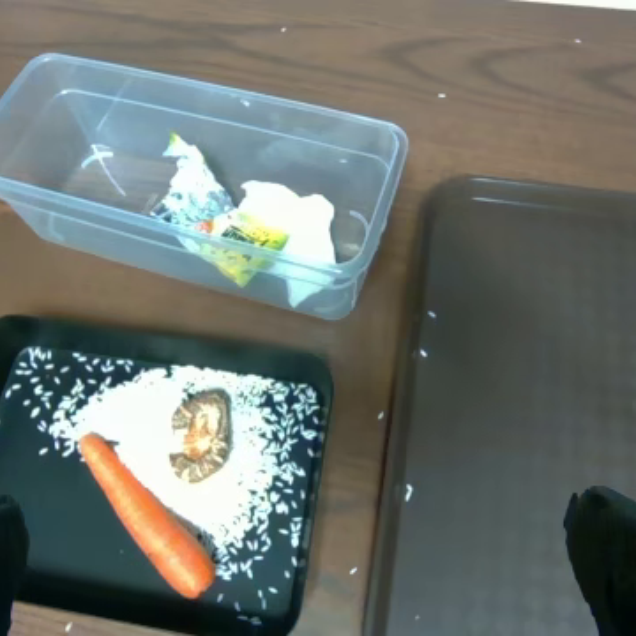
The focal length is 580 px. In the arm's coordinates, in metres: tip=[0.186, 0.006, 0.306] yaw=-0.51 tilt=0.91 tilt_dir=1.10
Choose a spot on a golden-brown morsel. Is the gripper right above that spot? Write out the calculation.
Golden-brown morsel: at (200, 433)
Where the gripper would land: (313, 575)
Gap right in the picture ≈ -0.079 m
Gap up in the picture ≈ 0.090 m
Picture right, in the arm's axes = (cos(yaw), sin(yaw)) = (cos(-0.51), sin(-0.51)) = (0.873, -0.488)
Picture up, in the arm's axes = (-sin(yaw), cos(yaw)) = (0.488, 0.873)
Move = gap right × picture right + gap up × picture up = -0.079 × (0.873, -0.488) + 0.090 × (0.488, 0.873) = (-0.025, 0.117) m
Target = tip + move = (0.186, 0.006) + (-0.025, 0.117) = (0.161, 0.123) m
Length of the move = √((-0.025)² + 0.117²) = 0.120 m
Lined up (within 0.02 m)? 0.120 ≥ 0.02, so no
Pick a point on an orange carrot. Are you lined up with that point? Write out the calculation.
Orange carrot: at (147, 514)
Where the gripper would land: (313, 575)
Gap right in the picture ≈ -0.109 m
Gap up in the picture ≈ 0.034 m
Picture right, in the arm's axes = (cos(yaw), sin(yaw)) = (cos(-0.51), sin(-0.51)) = (0.873, -0.488)
Picture up, in the arm's axes = (-sin(yaw), cos(yaw)) = (0.488, 0.873)
Move = gap right × picture right + gap up × picture up = -0.109 × (0.873, -0.488) + 0.034 × (0.488, 0.873) = (-0.079, 0.083) m
Target = tip + move = (0.186, 0.006) + (-0.079, 0.083) = (0.107, 0.089) m
Length of the move = √((-0.079)² + 0.083²) = 0.115 m
Lined up (within 0.02 m)? 0.115 ≥ 0.02, so no
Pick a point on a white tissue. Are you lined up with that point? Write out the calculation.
White tissue: at (297, 219)
Where the gripper would land: (313, 575)
Gap right in the picture ≈ -0.013 m
Gap up in the picture ≈ 0.262 m
Picture right, in the arm's axes = (cos(yaw), sin(yaw)) = (cos(-0.51), sin(-0.51)) = (0.873, -0.488)
Picture up, in the arm's axes = (-sin(yaw), cos(yaw)) = (0.488, 0.873)
Move = gap right × picture right + gap up × picture up = -0.013 × (0.873, -0.488) + 0.262 × (0.488, 0.873) = (0.117, 0.235) m
Target = tip + move = (0.186, 0.006) + (0.117, 0.235) = (0.303, 0.241) m
Length of the move = √(0.117² + 0.235²) = 0.263 m
Lined up (within 0.02 m)? 0.263 ≥ 0.02, so no
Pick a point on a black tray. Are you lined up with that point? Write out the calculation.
Black tray: at (30, 398)
Where the gripper would land: (313, 575)
Gap right in the picture ≈ -0.218 m
Gap up in the picture ≈ 0.121 m
Picture right, in the arm's axes = (cos(yaw), sin(yaw)) = (cos(-0.51), sin(-0.51)) = (0.873, -0.488)
Picture up, in the arm's axes = (-sin(yaw), cos(yaw)) = (0.488, 0.873)
Move = gap right × picture right + gap up × picture up = -0.218 × (0.873, -0.488) + 0.121 × (0.488, 0.873) = (-0.131, 0.212) m
Target = tip + move = (0.186, 0.006) + (-0.131, 0.212) = (0.055, 0.218) m
Length of the move = √((-0.131)² + 0.212²) = 0.249 m
Lined up (within 0.02 m)? 0.249 ≥ 0.02, so no
